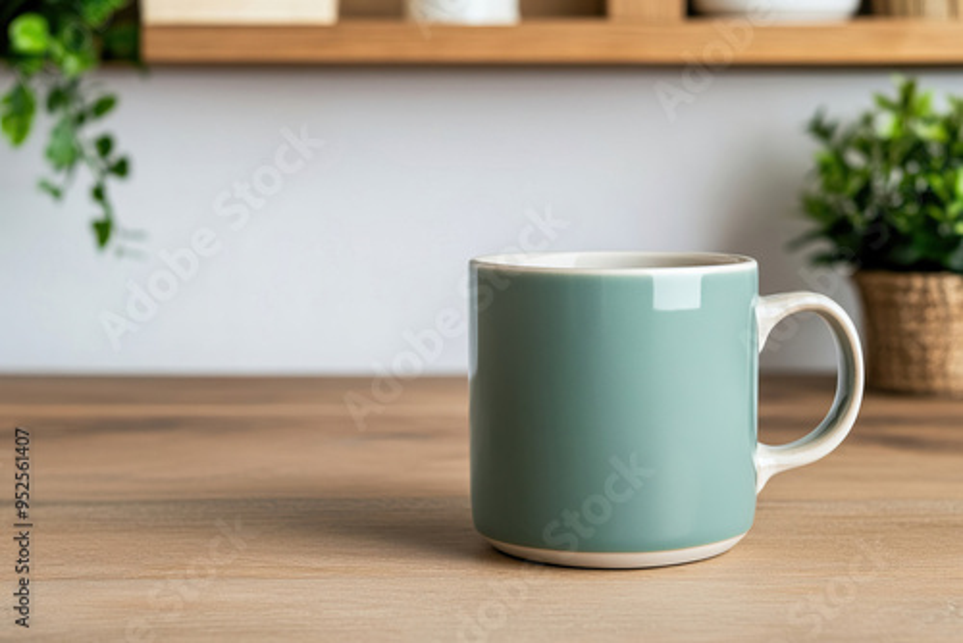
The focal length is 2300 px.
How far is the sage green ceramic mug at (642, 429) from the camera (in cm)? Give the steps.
Opposite edges: (469, 402), (862, 402)
Real span ≈ 11.1 cm
Span in the image = 862 - 469 = 393 px
Depth = focal length × real span / span in the image = 2300 × 11.1 / 393 = 65.0 cm
